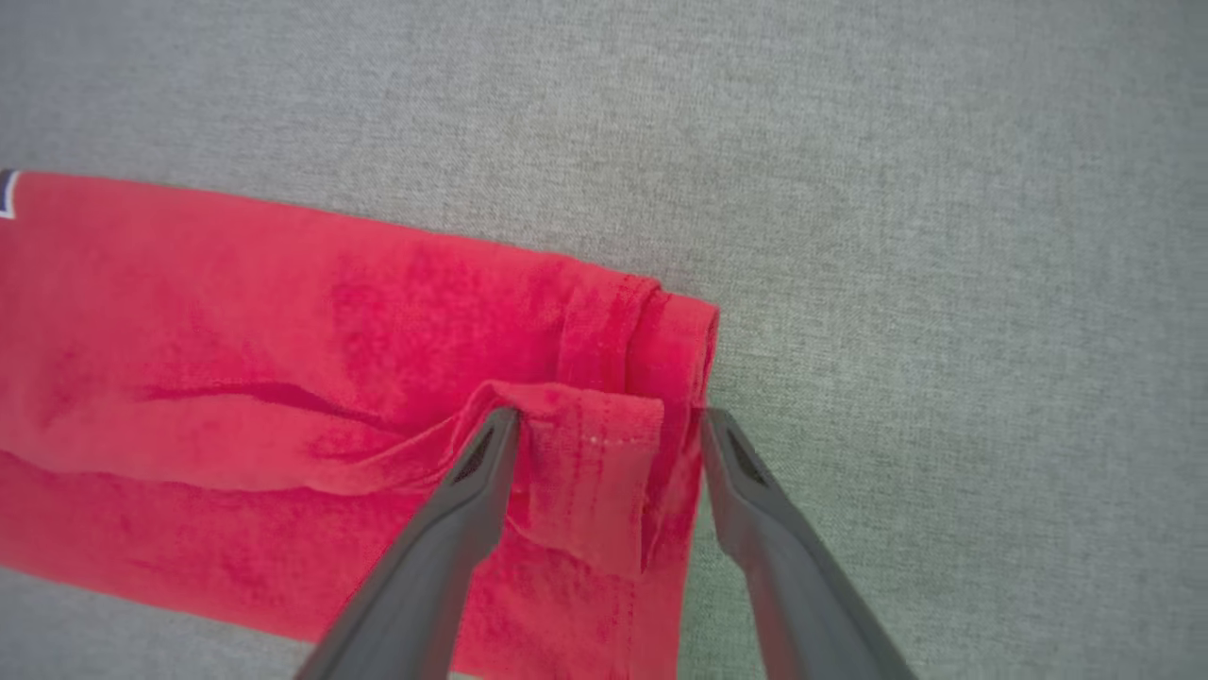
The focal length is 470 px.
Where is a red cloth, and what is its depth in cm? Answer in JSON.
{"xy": [266, 352], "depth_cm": 12.3}
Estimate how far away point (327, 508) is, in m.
0.122
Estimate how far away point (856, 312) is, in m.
0.133
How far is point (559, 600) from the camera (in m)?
0.115
